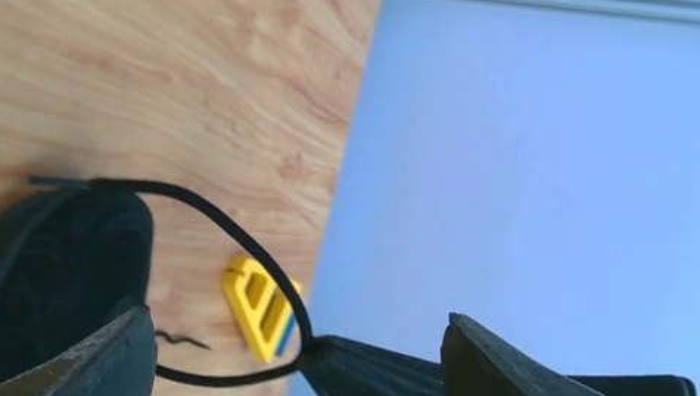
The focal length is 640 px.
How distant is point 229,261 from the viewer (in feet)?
1.962

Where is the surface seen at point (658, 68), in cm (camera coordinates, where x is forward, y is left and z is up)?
(81.1, -37.0, 15.5)

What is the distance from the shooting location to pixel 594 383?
0.695ft

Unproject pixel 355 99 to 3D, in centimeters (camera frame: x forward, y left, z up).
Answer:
(84.3, -0.5, 12.7)

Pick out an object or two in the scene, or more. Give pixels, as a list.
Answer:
- lace (258, 252)

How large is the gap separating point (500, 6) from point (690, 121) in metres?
0.273

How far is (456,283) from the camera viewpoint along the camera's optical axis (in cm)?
85.9

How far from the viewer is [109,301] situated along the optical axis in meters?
0.329

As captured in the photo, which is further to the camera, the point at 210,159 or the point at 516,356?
the point at 210,159

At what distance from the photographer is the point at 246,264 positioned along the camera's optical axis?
604 mm

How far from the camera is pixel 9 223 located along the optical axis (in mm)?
321

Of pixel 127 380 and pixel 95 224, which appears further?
pixel 95 224

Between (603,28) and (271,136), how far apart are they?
463mm

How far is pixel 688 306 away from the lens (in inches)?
30.68

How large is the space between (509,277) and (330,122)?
1.009ft

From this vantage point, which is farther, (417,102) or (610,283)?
(417,102)

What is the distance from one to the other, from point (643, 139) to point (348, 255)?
0.401 metres

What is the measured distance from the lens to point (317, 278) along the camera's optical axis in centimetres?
91.2
